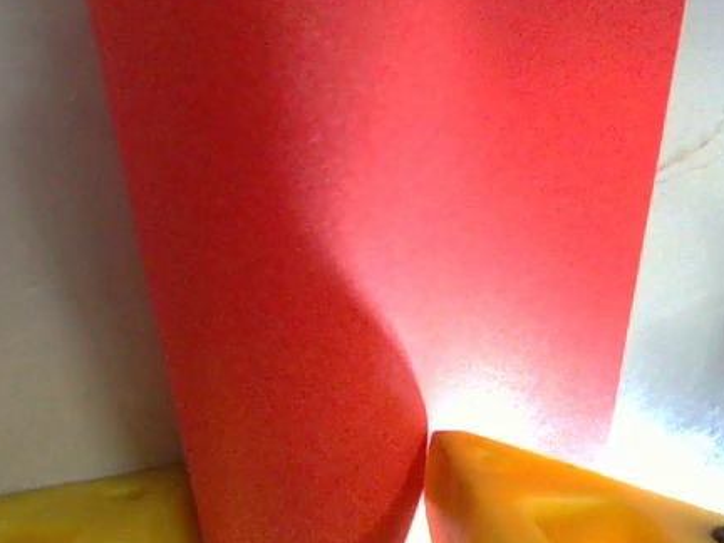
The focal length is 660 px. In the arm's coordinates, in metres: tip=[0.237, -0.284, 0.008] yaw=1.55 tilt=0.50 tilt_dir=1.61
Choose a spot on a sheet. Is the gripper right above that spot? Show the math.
Sheet: at (411, 121)
Spot straight below the gripper: (290, 465)
Offset right in the image ≈ 0.010 m
Offset up in the image ≈ 0.051 m
Image right, in the arm's axes = (cos(yaw), sin(yaw)) = (cos(1.55), sin(1.55)) = (0.021, 1.000)
Image up, in the arm's axes = (-sin(yaw), cos(yaw)) = (-1.000, 0.021)
Move = offset right × image right + offset up × image up = 0.010 × (0.021, 1.000) + 0.051 × (-1.000, 0.021) = (-0.051, 0.011) m
Target = tip + move = (0.237, -0.284) + (-0.051, 0.011) = (0.186, -0.273) m
Length of the move = √((-0.051)² + 0.011²) = 0.052 m
Lined up (within 0.02 m)? 0.052 ≥ 0.02, so no
